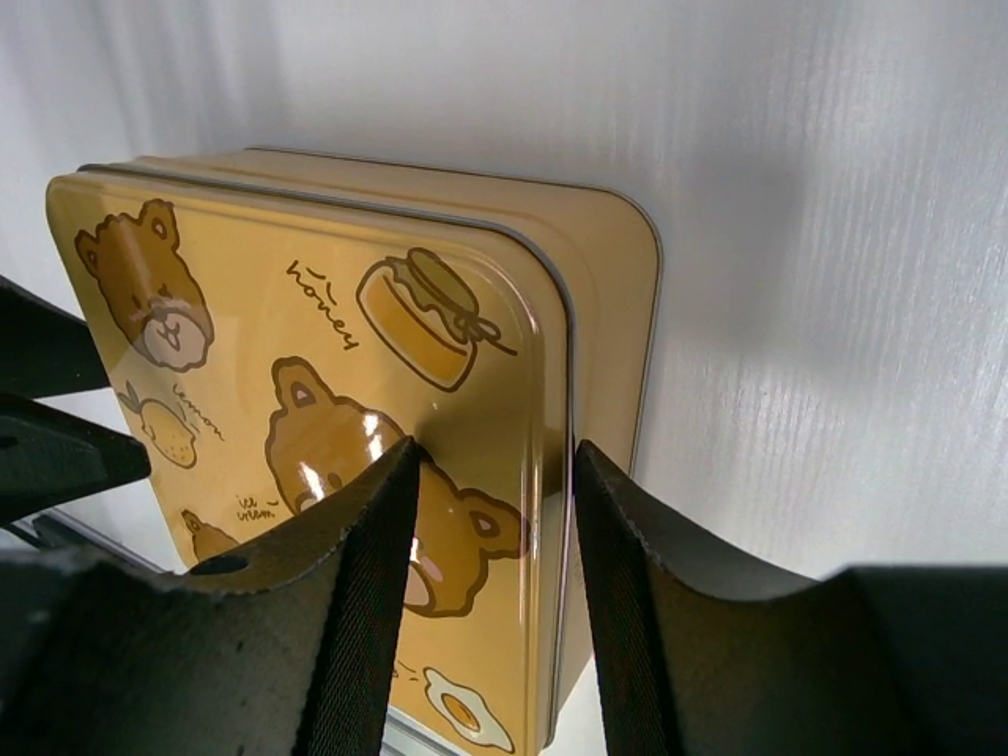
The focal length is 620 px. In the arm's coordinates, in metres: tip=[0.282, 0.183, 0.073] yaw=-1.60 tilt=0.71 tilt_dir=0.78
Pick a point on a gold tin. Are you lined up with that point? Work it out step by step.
Gold tin: at (295, 311)
Going straight down, the gripper lands at: (494, 451)
Gap right in the picture ≈ -0.050 m
Gap up in the picture ≈ 0.031 m
Picture right, in the arm's axes = (cos(yaw), sin(yaw)) = (cos(-1.60), sin(-1.60)) = (-0.029, -1.000)
Picture up, in the arm's axes = (-sin(yaw), cos(yaw)) = (1.000, -0.029)
Move = gap right × picture right + gap up × picture up = -0.050 × (-0.029, -1.000) + 0.031 × (1.000, -0.029) = (0.032, 0.049) m
Target = tip + move = (0.282, 0.183) + (0.032, 0.049) = (0.314, 0.232) m
Distance to move = √(0.032² + 0.049²) = 0.059 m
Lined up (within 0.02 m)? 0.059 ≥ 0.02, so no
